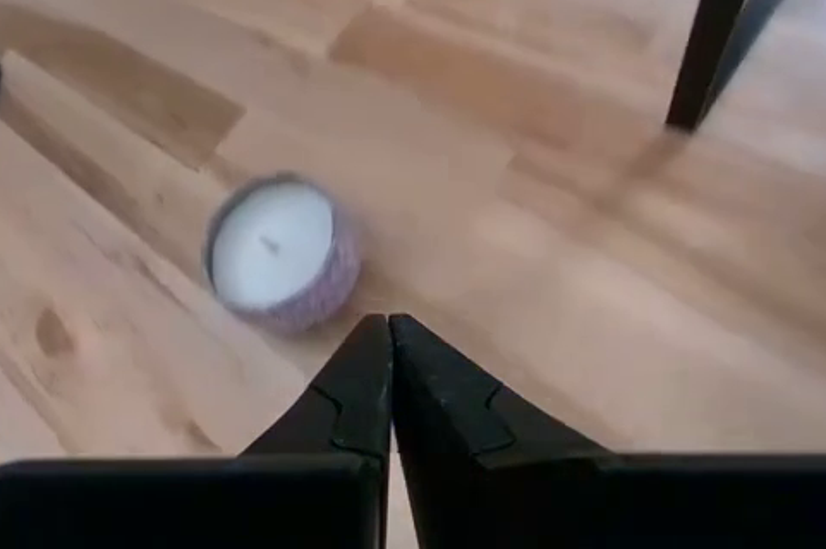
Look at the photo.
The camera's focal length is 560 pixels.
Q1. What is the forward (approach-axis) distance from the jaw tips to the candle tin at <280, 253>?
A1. around 10.1 cm

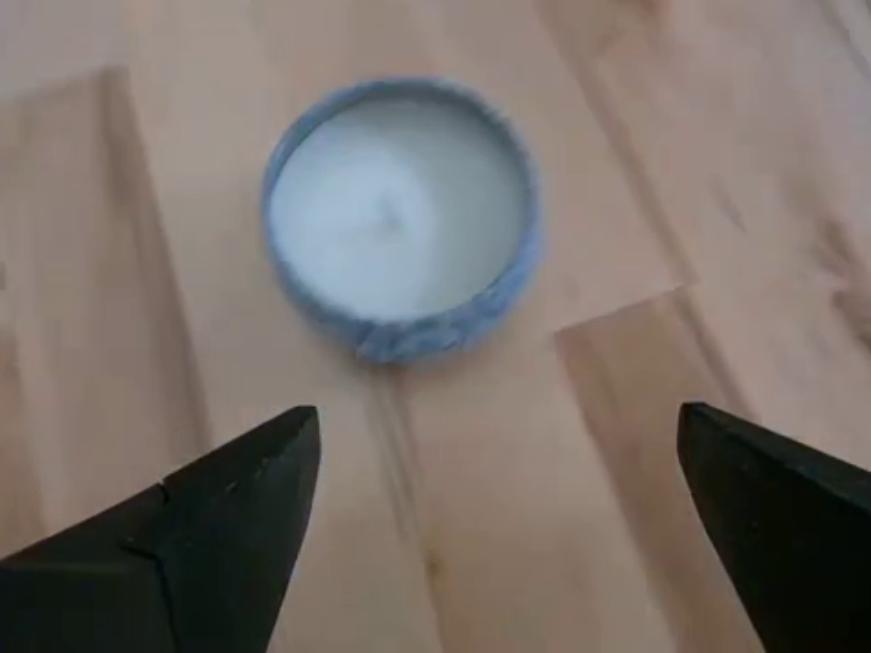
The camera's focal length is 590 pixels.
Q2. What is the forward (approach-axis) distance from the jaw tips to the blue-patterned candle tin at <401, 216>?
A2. around 3.5 cm

